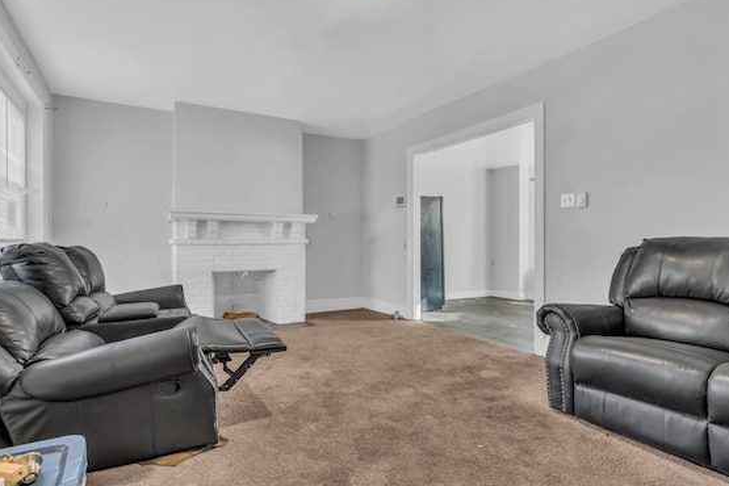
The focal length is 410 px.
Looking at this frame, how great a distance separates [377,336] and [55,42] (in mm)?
3855

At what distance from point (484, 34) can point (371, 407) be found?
2793mm

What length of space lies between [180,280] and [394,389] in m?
2.98

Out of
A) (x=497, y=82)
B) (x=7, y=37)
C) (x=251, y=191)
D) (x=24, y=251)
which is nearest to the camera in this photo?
(x=24, y=251)

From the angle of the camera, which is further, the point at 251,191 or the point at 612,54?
the point at 251,191

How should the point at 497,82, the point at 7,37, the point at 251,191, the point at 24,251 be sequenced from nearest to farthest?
the point at 24,251, the point at 7,37, the point at 497,82, the point at 251,191

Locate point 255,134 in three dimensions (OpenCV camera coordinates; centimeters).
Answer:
(-136, -134, 509)

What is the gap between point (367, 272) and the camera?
20.4 feet

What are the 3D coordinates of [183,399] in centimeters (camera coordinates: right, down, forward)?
(-80, 69, 181)

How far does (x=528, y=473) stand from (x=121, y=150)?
16.1 feet

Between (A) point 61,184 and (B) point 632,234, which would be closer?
(B) point 632,234

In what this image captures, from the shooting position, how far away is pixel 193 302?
468 cm

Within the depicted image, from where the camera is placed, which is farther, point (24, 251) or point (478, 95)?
point (478, 95)

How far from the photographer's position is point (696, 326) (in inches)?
88.9

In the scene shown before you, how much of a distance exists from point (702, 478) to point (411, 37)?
3.12m

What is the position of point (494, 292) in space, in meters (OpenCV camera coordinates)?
(2.45, 0.93, 7.93)

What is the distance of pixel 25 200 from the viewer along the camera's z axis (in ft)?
12.9

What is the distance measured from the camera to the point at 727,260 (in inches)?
89.3

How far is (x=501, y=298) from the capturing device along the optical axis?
25.0ft

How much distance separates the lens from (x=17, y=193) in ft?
11.3

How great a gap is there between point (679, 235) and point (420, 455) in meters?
2.30

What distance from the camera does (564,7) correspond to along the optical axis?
282 cm

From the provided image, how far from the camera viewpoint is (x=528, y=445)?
2.07 metres
